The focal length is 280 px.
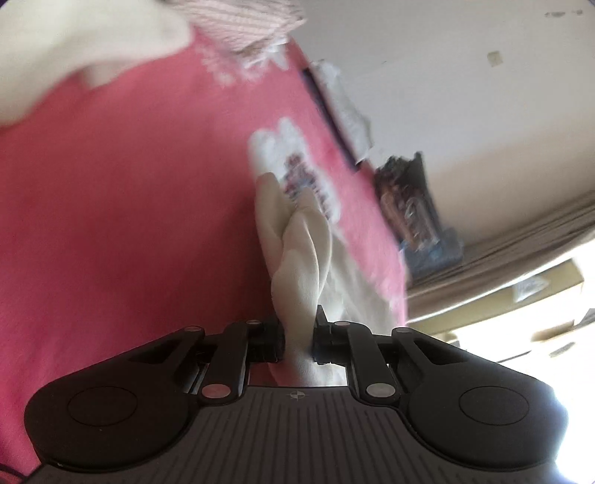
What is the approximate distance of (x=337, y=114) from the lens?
0.597 meters

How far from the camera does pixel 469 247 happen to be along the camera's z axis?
1.696m

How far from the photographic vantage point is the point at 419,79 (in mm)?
1252

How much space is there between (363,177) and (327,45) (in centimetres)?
106.8

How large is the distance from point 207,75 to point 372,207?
0.531 metres

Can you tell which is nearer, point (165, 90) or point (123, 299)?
point (123, 299)

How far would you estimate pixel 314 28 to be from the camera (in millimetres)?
1204

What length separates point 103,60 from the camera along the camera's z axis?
12.6 centimetres

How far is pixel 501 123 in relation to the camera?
124.5 cm

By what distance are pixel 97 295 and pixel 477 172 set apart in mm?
1906

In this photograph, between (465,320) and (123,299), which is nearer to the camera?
(123,299)

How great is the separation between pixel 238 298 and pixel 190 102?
0.173 metres

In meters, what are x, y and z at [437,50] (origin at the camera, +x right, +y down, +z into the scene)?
(0.769, -1.070, 1.115)

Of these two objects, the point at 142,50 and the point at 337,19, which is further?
the point at 337,19

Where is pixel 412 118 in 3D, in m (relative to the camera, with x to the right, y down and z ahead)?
(0.662, -0.734, 1.403)

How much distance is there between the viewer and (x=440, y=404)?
5.2 cm

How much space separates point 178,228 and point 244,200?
0.082 metres

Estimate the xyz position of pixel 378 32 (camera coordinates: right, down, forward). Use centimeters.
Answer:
(43.7, -115.1, 114.4)

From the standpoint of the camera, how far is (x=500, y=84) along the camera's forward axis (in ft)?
3.638

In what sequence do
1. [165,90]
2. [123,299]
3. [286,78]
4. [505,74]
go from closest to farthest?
[123,299] < [165,90] < [286,78] < [505,74]

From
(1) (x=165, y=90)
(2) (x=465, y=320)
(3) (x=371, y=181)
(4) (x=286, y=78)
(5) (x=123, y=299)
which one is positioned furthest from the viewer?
(2) (x=465, y=320)

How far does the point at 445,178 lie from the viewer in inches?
61.18

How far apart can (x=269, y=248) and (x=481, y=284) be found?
1758mm
